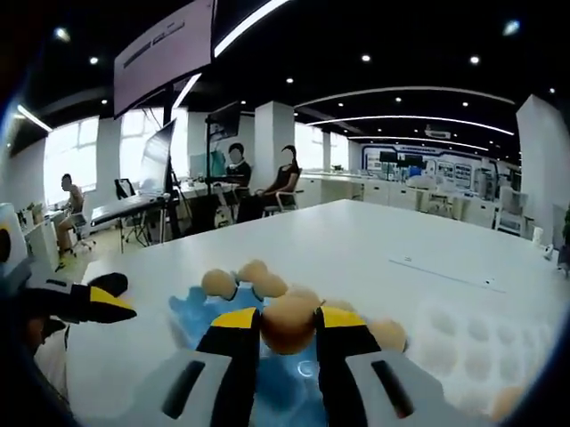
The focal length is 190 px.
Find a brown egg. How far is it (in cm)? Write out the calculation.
Position in the image: (270, 285)
Opposite edges: (252, 285), (286, 285)
Apparent size = 286 - 252 = 34 px
True size ~ 4.0 cm
Depth = focal length * true size / apparent size = 190 * 4.0 / 34 = 22.4 cm
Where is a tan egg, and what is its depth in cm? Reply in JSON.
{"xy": [218, 284], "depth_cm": 20.5}
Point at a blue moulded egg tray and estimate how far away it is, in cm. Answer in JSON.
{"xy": [291, 377], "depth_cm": 10.8}
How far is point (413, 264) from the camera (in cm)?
32.2
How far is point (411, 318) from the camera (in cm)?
18.7
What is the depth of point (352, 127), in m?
5.68
